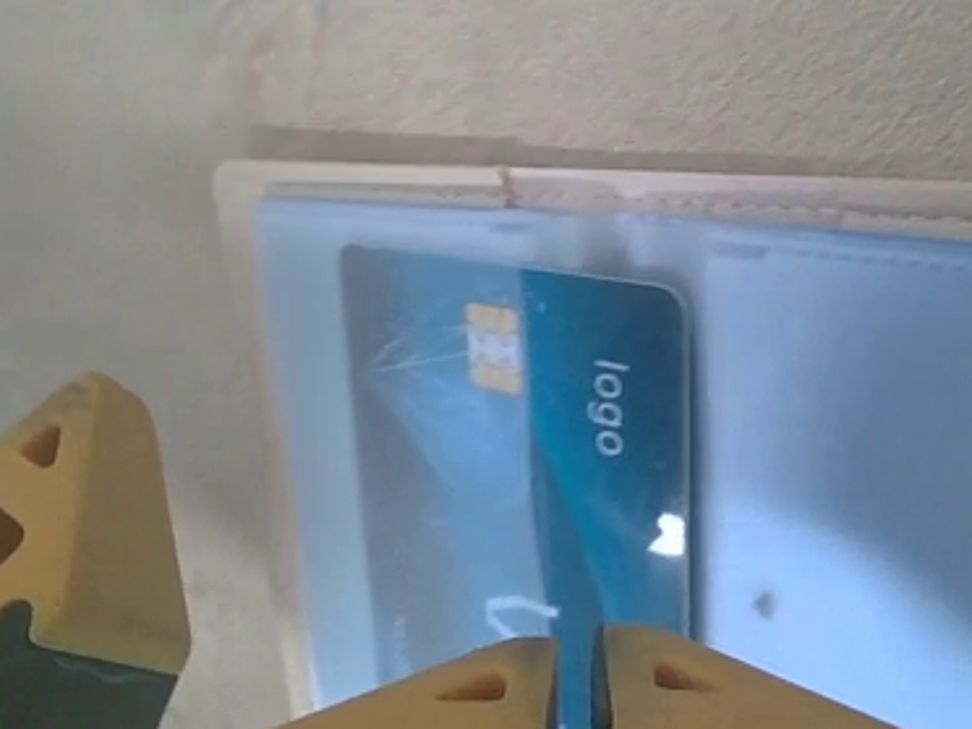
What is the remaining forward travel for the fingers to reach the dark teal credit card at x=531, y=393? Still 44 millimetres.
